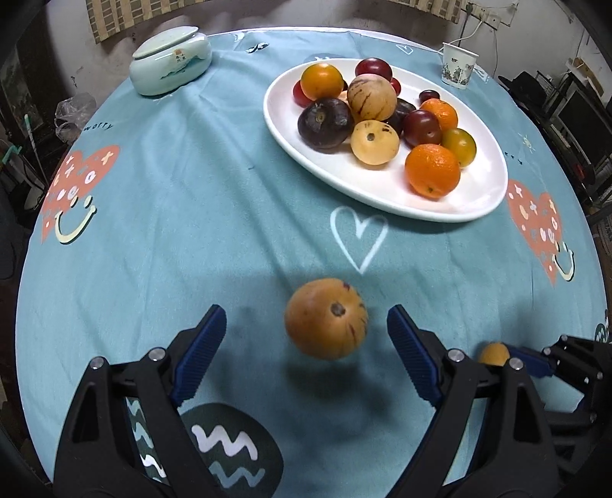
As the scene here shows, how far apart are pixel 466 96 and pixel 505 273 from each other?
0.331m

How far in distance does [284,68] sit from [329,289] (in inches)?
12.37

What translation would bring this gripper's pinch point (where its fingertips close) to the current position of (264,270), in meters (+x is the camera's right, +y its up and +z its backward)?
(-0.026, 0.017, -0.017)

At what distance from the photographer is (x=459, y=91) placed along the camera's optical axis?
28.7 cm

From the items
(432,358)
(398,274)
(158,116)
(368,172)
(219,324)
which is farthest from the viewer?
(158,116)

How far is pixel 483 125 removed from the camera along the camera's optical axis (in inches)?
7.70

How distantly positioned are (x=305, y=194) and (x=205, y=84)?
24.1cm

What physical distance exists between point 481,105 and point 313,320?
451 mm

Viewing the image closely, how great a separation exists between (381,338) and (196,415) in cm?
12.7

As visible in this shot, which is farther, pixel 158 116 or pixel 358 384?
pixel 158 116

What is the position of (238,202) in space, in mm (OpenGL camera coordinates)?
(-50, 30, -167)

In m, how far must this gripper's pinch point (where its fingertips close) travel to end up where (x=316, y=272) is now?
0.026

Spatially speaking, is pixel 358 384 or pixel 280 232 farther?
pixel 280 232

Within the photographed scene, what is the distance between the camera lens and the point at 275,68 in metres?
0.265

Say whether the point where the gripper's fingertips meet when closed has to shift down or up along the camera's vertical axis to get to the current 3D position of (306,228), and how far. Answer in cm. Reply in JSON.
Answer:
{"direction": "up", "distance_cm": 4.5}

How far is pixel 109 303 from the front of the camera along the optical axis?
0.127 meters

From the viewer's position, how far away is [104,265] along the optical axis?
0.456 feet

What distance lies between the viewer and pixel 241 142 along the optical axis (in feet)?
0.635

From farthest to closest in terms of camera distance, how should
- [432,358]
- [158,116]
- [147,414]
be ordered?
1. [158,116]
2. [432,358]
3. [147,414]

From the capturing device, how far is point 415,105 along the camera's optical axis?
0.779ft

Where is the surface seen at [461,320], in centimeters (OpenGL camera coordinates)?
(11.5, -5.7, -13.9)

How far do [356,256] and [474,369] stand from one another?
107 millimetres

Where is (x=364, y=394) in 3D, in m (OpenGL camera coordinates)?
(0.036, -0.092, -0.118)

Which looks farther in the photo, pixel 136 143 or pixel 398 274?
pixel 136 143

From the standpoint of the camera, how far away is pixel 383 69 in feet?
0.616

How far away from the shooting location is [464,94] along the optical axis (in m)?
0.286

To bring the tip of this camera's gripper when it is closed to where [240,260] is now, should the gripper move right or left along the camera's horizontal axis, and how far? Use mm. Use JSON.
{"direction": "left", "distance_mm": 43}
